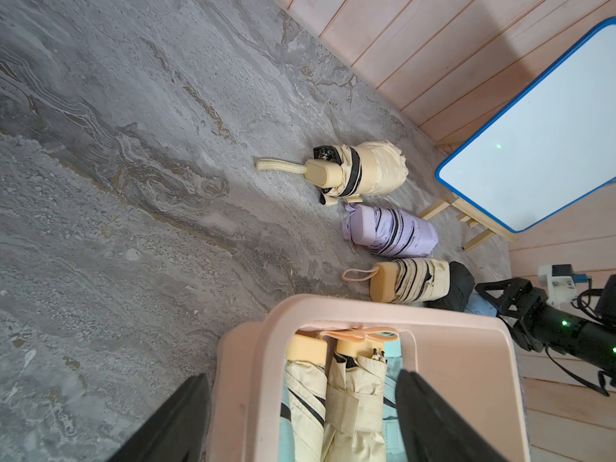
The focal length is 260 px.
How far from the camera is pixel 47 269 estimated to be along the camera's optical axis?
7.13 inches

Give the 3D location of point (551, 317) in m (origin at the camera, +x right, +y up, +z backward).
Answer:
(0.389, -0.129, -0.418)

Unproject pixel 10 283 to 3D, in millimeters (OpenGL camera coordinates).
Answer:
(-201, -33, -169)

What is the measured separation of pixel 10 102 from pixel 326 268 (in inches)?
12.28

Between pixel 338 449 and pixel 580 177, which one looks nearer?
pixel 338 449

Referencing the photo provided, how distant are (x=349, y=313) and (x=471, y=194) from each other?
0.36m

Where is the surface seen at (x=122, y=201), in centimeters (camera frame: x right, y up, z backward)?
(-15.7, 2.3, -21.7)

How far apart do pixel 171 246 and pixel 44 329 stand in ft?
0.32

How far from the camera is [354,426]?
0.761 feet

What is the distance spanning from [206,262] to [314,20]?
0.40 metres

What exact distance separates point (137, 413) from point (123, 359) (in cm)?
4.0

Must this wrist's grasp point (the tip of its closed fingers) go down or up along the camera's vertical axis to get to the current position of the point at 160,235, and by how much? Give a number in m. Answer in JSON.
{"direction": "up", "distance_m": 0.049}

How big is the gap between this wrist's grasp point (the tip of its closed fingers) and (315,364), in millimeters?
172

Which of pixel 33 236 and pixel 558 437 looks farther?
pixel 558 437

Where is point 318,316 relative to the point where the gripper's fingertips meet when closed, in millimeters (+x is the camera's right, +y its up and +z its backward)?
(7, 10, -43)

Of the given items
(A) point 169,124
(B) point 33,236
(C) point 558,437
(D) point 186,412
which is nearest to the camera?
(D) point 186,412

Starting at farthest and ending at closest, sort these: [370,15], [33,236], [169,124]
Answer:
1. [370,15]
2. [169,124]
3. [33,236]

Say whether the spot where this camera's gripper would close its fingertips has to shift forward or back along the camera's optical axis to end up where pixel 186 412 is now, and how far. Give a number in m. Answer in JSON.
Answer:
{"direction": "back", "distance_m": 0.020}

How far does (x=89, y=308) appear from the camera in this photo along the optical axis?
0.19 meters

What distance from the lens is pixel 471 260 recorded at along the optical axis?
1.828 ft

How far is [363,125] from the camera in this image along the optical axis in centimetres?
43.4

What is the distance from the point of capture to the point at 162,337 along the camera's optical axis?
213mm

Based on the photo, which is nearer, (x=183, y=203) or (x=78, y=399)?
(x=78, y=399)

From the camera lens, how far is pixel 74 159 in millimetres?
204

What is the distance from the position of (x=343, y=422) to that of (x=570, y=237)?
2.455 ft

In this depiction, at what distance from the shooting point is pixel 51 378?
17.1 centimetres

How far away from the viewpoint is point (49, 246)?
0.18m
